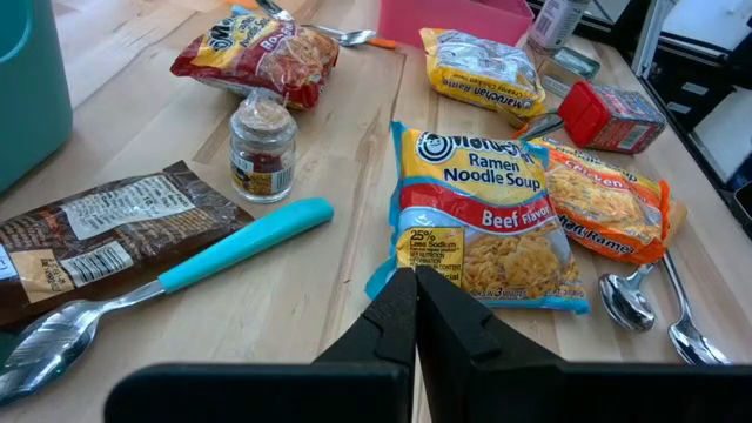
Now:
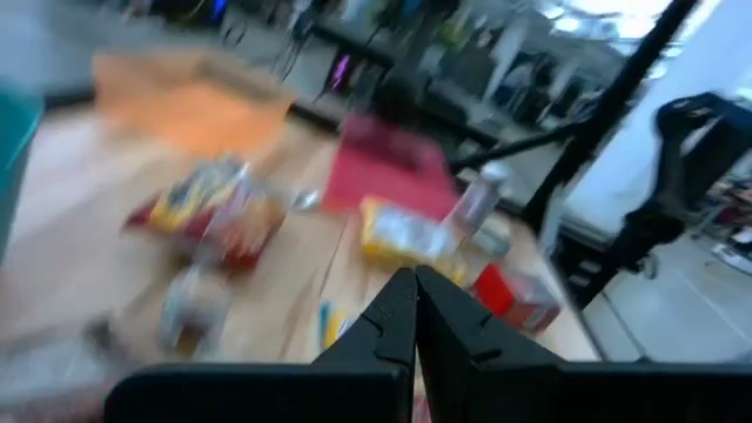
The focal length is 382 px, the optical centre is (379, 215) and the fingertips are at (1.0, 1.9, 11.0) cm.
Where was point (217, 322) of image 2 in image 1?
[288, 157]
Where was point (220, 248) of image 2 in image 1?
[275, 88]
